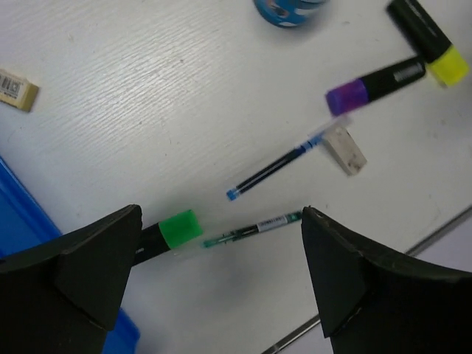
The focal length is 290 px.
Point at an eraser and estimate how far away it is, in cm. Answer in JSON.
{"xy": [340, 144], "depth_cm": 26.9}
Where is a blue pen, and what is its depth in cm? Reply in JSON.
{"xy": [315, 139], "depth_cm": 27.7}
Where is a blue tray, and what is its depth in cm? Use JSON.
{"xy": [22, 215], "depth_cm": 21.7}
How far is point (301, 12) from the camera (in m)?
0.229
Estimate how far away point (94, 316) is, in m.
0.096
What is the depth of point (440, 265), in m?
0.334
